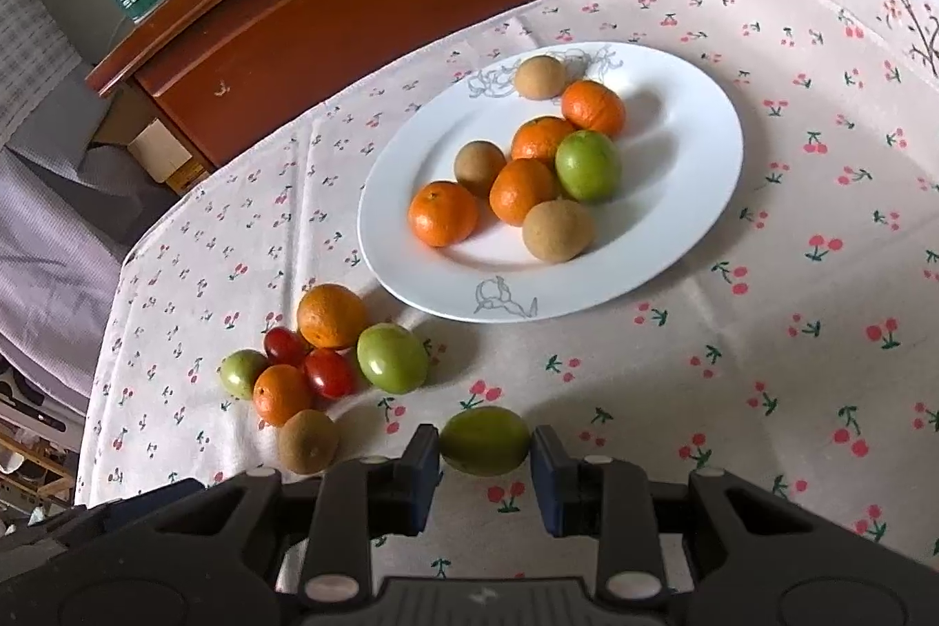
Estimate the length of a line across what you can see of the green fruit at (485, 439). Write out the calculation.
Actual span ≈ 2.0 cm
Opposite edges: (485, 406), (485, 476)
Apparent span = 476 - 406 = 70 px
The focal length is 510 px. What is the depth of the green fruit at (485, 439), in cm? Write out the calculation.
Distance from the camera = focal length · actual span / apparent span = 510 · 2.0 / 70 = 14.6 cm
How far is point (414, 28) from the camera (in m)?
0.370
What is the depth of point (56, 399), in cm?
61.2
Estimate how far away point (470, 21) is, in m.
0.374
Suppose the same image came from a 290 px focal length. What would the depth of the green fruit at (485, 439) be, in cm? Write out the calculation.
Distance from the camera = focal length · actual span / apparent span = 290 · 2.0 / 70 = 8.3 cm
